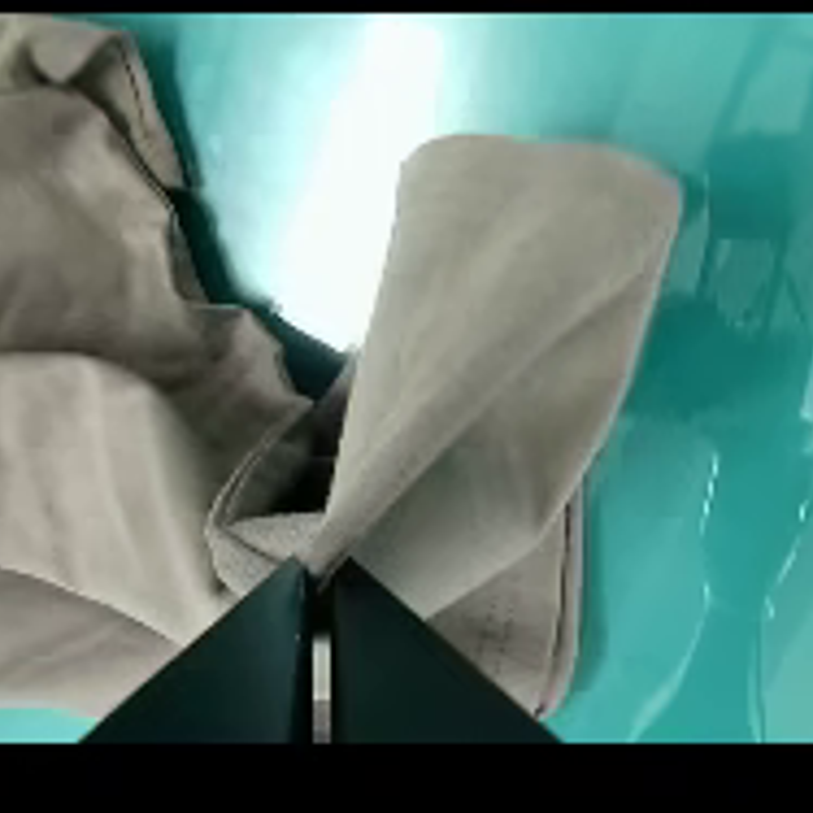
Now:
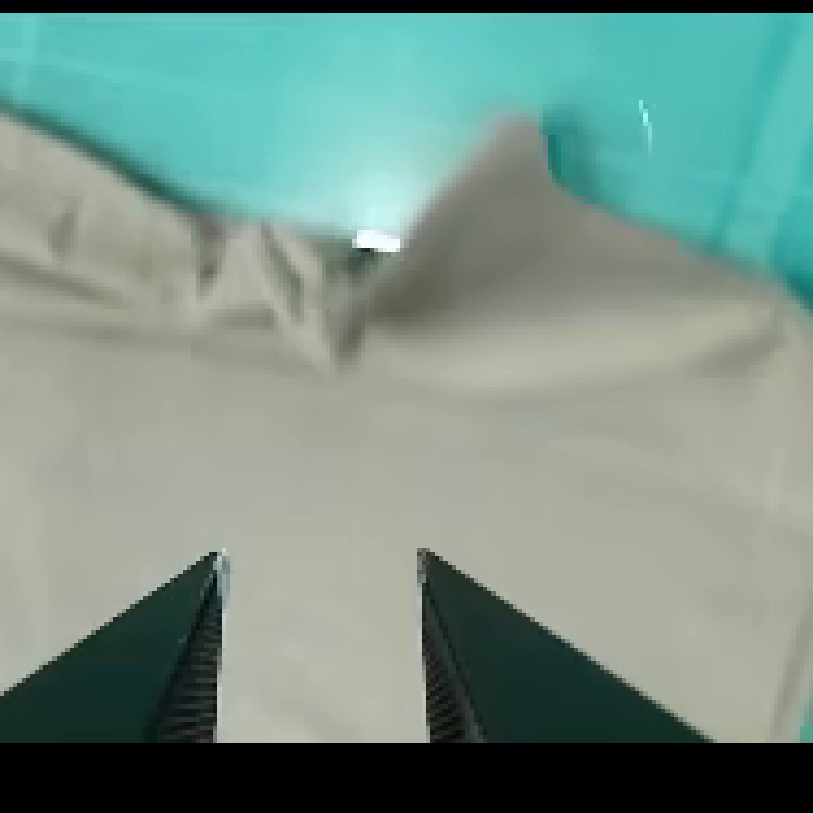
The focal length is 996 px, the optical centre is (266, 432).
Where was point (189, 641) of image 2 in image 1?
on the gripper
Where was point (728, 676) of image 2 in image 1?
out of view
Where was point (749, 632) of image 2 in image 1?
out of view
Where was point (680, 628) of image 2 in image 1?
out of view
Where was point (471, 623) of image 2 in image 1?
on the gripper
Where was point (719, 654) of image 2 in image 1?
out of view
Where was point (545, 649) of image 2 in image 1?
on the gripper
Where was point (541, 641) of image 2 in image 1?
on the gripper
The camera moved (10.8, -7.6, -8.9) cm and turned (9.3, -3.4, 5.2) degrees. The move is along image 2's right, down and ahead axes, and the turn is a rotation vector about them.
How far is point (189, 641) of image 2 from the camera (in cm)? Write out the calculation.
Match in image 1: it moves with the camera, so can't triangulate
Depth by eye ≈ 13.4 cm
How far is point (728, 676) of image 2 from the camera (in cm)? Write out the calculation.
Match in image 1: out of view, so can't triangulate
Depth by eye ≈ 31.9 cm
